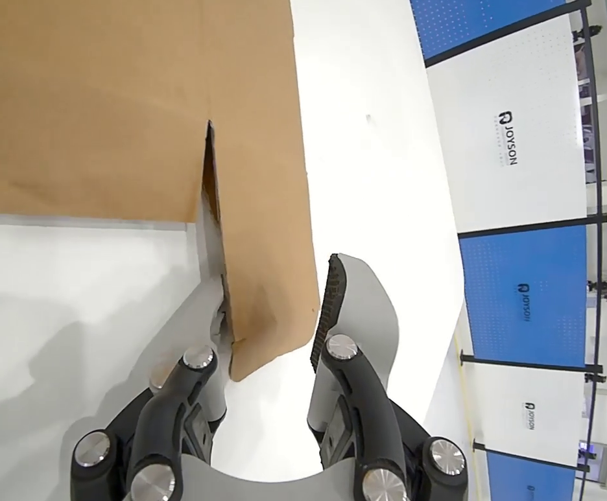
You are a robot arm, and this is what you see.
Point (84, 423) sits 8.5 centimetres from the camera.
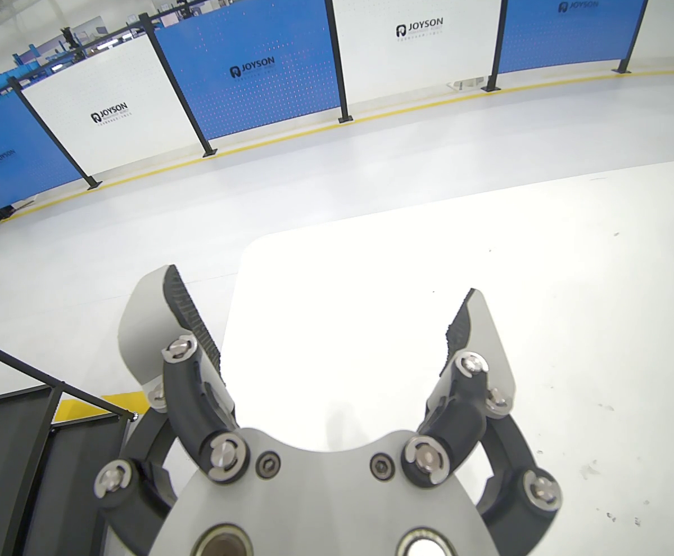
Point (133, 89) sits 218.0 centimetres from the camera.
